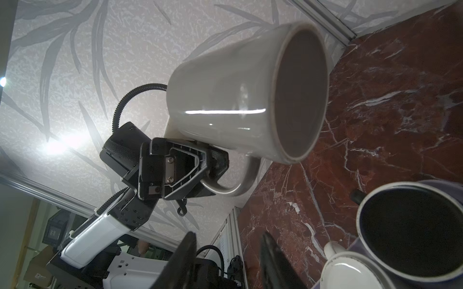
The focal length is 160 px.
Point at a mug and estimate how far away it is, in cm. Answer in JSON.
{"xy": [227, 110], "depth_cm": 8.8}
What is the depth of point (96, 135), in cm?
61.6
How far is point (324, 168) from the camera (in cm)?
38.1
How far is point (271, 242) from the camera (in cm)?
7.9
